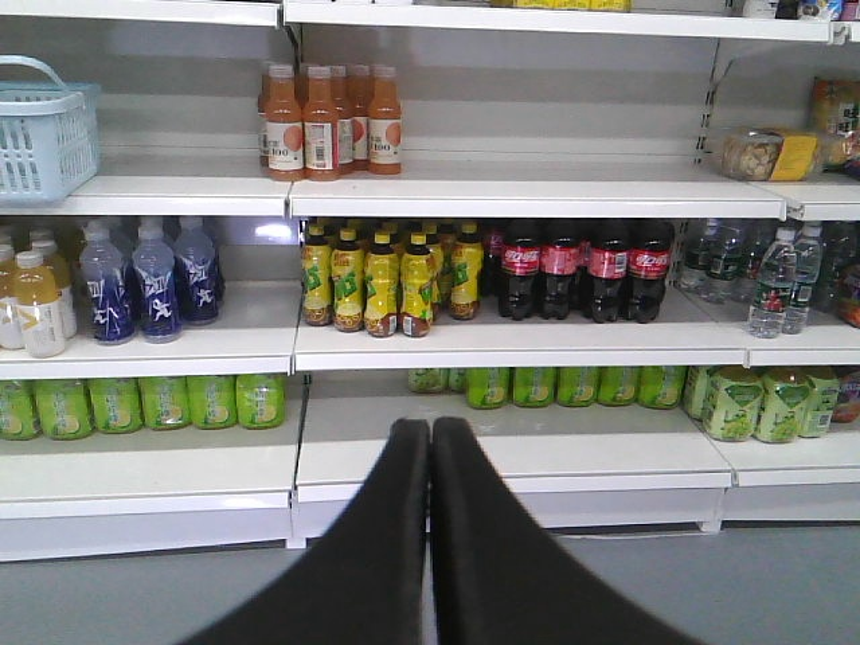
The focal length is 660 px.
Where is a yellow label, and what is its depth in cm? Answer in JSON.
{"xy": [798, 151], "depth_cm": 131.7}
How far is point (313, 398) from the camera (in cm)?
155.8
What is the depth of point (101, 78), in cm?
133.6
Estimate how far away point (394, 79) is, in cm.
126.0
